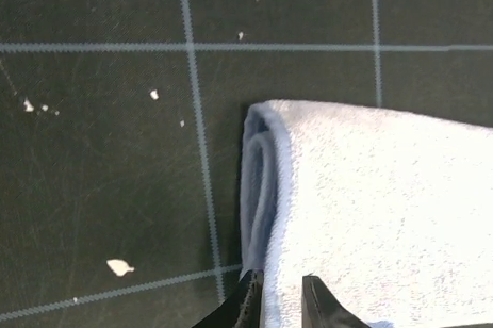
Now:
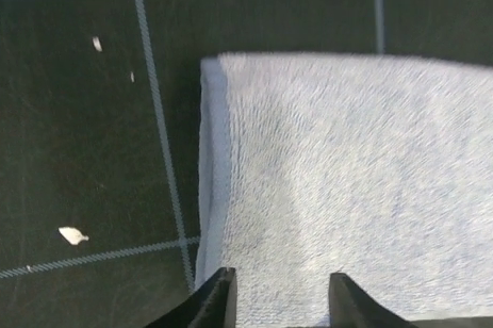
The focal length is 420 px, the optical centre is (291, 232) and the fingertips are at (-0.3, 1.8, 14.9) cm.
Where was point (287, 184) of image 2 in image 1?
[325, 208]
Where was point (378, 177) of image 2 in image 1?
[389, 206]
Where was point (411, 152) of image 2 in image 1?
[413, 187]
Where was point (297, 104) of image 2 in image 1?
[332, 140]
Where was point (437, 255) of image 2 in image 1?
[430, 272]
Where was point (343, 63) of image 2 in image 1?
[361, 111]
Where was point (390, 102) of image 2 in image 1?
[397, 145]
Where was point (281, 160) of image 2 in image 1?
[321, 186]
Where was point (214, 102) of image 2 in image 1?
[273, 132]
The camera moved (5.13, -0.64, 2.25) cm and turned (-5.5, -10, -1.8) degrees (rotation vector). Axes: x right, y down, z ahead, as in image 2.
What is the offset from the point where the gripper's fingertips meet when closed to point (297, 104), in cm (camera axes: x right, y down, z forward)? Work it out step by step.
Same point in image 1: (332, 140)
Lens distortion: small
Without the rotation = (332, 140) rotated by (5.5, 10, 1.8) degrees = (414, 95)
Shift in x = 414 - 297 = 117 px
Pixels from centre = 414 - 291 = 123 px
Depth = (focal length · move right - pixels from centre · move ahead) / shift = (420 · 5.13 - 123 · 2.25) / 117 = (2154.6 - 276.75) / 117 = 1877.85 / 117 = 16.1 cm
Right of the camera = (x - centre x) · depth / focal length = (297 - 291) · 16.1 / 420 = 0.2 cm
Down from the camera = (y - centre y) · depth / focal length = (104 - 232) · 16.1 / 420 = -4.9 cm
From the fingertips = (right, down, depth) - fingertips = (0.2, -4.9, 16.1) - (-0.3, 1.8, 14.9) = (0.5, -6.7, 1.2) cm
Between the fingers? no
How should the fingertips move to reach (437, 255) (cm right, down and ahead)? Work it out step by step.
Same point in image 1: (430, 272)
Lens distortion: small
Without the rotation = (430, 272) rotated by (5.5, 10, 1.8) degrees = (515, 239)
Shift in x = 515 - 437 = 78 px
Pixels from centre = 515 - 291 = 224 px
Depth = (focal length · move right - pixels from centre · move ahead) / shift = (420 · 5.13 - 224 · 2.25) / 78 = (2154.6 - 504) / 78 = 1650.6 / 78 = 21.2 cm
Right of the camera = (x - centre x) · depth / focal length = (437 - 291) · 21.2 / 420 = 7.4 cm
Down from the camera = (y - centre y) · depth / focal length = (255 - 232) · 21.2 / 420 = 1.2 cm
From the fingertips = (right, down, depth) - fingertips = (7.4, 1.2, 21.2) - (-0.3, 1.8, 14.9) = (7.7, -0.6, 6.3) cm
Between the fingers? no
